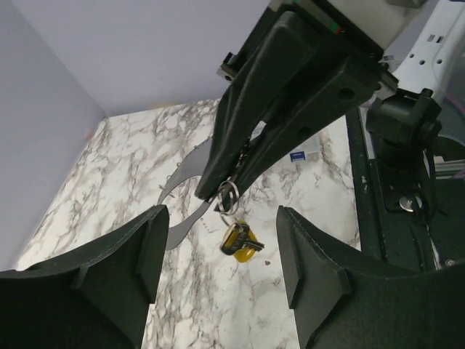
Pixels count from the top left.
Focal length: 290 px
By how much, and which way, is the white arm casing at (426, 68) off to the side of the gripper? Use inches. Right: 10.0 inches.
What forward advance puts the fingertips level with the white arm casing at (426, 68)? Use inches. 10.1 inches.
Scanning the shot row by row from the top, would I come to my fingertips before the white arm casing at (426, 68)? No.
